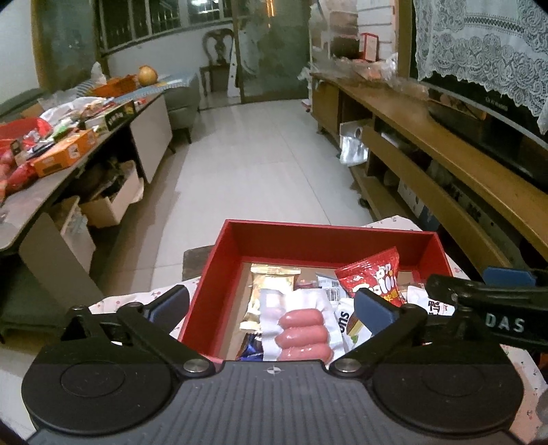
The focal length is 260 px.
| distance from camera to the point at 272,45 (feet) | 7 |
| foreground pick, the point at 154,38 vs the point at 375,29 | point at 375,29 |
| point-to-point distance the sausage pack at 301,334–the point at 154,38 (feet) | 13 |
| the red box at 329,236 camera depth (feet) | 1 |
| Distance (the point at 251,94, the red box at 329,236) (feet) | 8 |
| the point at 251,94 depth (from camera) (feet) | 7 |
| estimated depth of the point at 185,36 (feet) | 8 |
